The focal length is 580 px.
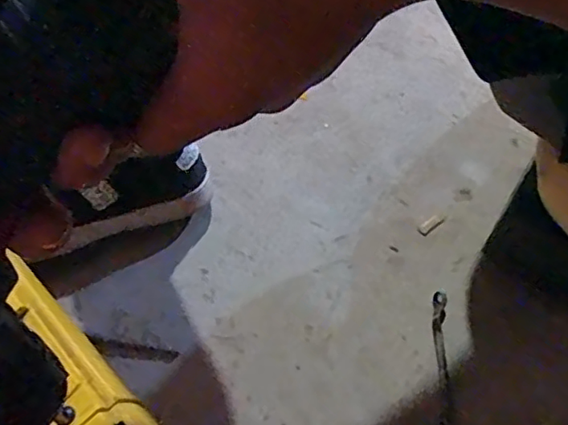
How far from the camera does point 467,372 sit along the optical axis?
1.953 ft

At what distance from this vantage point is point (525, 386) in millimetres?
590

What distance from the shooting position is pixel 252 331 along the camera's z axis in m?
0.607

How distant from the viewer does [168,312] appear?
607mm

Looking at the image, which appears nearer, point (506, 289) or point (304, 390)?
point (304, 390)

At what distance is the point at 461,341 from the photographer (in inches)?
23.91

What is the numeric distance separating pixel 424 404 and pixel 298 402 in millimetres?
121

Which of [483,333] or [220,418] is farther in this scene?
[483,333]

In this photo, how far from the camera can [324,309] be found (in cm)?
62.2

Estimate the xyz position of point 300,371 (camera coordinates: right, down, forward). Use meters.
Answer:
(0.017, 0.154, 0.589)

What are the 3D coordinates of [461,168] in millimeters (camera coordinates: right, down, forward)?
(224, -55, 728)

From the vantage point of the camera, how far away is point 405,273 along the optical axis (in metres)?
0.646

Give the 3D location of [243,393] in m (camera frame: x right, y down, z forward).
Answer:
(-0.037, 0.168, 0.572)

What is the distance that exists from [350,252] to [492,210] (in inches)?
7.16

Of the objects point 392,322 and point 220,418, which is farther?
point 392,322

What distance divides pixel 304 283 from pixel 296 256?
33 millimetres

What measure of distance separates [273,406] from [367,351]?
4.25 inches

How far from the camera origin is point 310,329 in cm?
61.1

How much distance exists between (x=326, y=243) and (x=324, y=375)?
144mm

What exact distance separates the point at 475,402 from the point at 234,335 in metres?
0.243

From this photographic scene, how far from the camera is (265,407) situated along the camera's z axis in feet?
1.859
